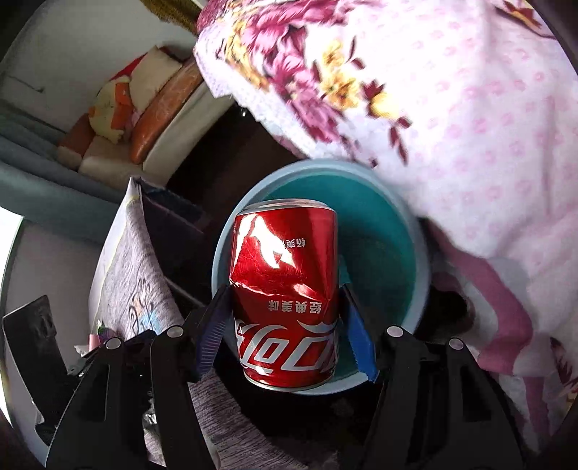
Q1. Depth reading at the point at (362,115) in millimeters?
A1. 124

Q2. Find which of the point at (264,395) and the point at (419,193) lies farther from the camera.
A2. point at (264,395)

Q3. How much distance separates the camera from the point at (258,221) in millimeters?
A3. 103

